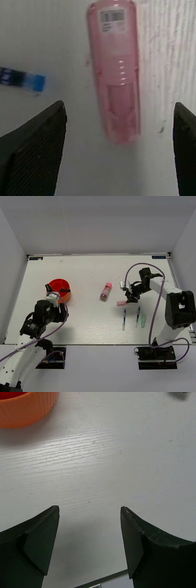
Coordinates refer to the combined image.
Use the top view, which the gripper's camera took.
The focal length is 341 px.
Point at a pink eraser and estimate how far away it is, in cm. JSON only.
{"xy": [114, 70], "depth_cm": 19.4}
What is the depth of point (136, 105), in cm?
20.3
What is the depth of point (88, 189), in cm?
21.1
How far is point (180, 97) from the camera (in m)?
0.209
